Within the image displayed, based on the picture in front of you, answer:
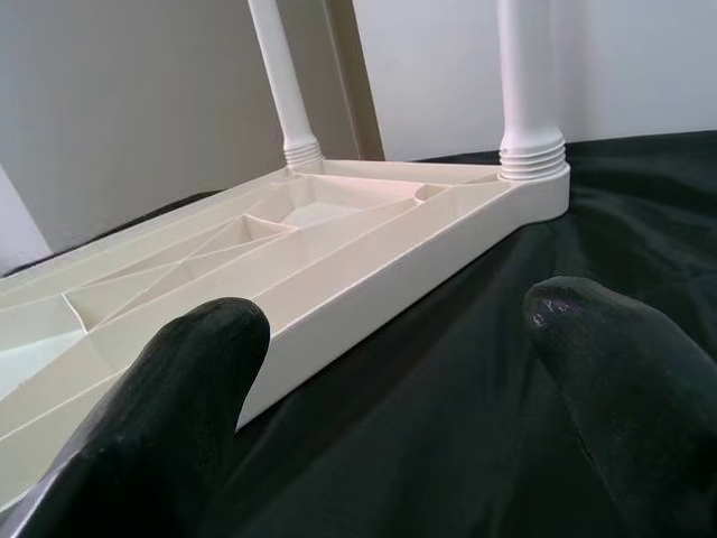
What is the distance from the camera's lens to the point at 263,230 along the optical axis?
42.6cm

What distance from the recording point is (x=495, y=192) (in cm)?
34.3

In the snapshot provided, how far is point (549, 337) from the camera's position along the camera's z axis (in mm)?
89

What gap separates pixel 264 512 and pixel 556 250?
0.242m

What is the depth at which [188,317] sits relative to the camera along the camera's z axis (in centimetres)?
8.3

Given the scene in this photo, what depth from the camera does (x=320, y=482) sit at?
0.172 m

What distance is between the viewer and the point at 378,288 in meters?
0.249

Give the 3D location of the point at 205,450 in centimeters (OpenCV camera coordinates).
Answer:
(-2.4, 2.9, 7.0)

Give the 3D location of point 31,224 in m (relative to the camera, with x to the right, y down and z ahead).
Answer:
(-0.620, -0.074, 0.843)

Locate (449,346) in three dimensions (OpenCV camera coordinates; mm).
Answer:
(47, 43, 234)

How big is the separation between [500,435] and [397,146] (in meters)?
0.447

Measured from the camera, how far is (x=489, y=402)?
193mm

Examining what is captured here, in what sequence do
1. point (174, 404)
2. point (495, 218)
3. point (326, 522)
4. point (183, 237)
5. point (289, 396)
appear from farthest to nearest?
point (183, 237) > point (495, 218) > point (289, 396) > point (326, 522) > point (174, 404)

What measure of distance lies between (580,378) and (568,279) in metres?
0.023

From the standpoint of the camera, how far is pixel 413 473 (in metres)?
0.169

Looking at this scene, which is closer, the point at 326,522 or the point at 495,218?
the point at 326,522

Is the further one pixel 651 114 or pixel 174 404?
pixel 651 114

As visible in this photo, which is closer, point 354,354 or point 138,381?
point 138,381

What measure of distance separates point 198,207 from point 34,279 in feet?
0.539

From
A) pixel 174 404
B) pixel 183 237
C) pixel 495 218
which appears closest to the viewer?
pixel 174 404

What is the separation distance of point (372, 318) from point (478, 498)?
0.379 ft

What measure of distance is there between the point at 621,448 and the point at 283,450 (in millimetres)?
149

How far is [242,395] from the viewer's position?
85 mm
